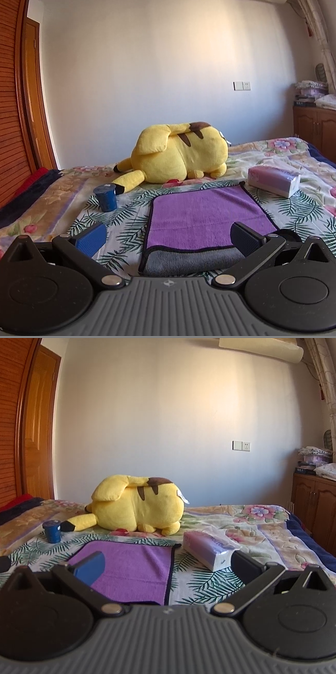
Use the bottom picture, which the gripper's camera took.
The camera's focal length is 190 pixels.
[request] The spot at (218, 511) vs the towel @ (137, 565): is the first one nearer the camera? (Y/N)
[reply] N
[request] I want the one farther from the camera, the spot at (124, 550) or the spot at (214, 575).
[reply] spot at (124, 550)
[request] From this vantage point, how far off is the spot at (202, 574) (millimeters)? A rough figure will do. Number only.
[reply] 449
